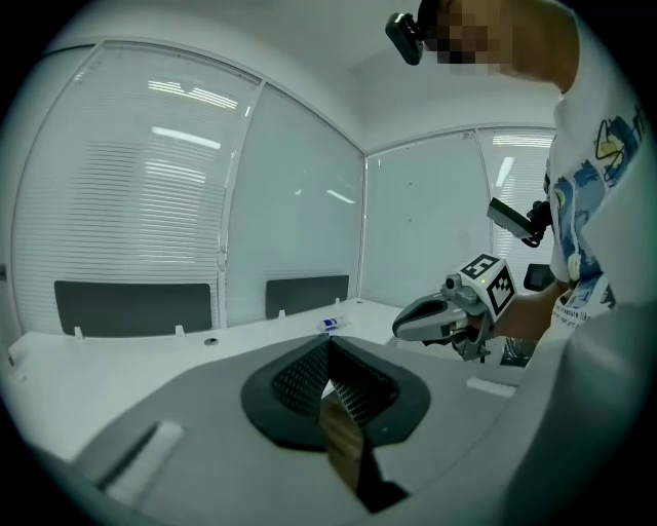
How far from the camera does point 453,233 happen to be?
0.999 metres

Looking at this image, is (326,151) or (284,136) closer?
(284,136)

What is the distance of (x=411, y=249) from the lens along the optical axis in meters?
1.228

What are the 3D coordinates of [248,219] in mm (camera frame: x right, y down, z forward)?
(-433, -227, 776)

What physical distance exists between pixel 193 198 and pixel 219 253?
289 millimetres

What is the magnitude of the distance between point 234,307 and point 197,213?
511mm

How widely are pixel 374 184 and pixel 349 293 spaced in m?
1.128

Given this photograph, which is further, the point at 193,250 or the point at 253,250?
the point at 253,250

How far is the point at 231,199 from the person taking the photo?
686 millimetres

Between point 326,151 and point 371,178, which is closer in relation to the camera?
point 326,151

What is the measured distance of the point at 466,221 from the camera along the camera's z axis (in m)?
0.926

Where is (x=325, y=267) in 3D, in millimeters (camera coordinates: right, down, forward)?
(-20, 53, 1221)

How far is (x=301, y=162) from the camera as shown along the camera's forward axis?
981mm

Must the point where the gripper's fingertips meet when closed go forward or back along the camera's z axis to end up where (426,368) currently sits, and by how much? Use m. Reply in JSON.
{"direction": "back", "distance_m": 0.057}

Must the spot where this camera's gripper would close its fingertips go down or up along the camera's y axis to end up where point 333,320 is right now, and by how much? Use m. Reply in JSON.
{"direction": "down", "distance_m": 0.277}

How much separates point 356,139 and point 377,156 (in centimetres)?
29.1

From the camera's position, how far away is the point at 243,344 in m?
0.592

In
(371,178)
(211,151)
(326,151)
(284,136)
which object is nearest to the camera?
(211,151)

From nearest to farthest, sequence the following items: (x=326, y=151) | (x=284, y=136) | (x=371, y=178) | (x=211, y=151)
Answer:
(x=211, y=151), (x=284, y=136), (x=326, y=151), (x=371, y=178)

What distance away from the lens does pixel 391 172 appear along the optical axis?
1.332 m

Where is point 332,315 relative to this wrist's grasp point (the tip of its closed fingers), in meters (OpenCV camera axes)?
(0.016, 0.323, 0.914)

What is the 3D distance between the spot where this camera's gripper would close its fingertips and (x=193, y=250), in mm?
797

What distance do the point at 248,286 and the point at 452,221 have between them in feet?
4.872

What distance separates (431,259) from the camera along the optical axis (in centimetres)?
111.2

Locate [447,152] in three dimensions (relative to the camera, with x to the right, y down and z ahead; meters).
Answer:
(1.016, -0.931, 0.975)

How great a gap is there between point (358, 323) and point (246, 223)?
88.5 centimetres

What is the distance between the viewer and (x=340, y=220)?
1310 mm
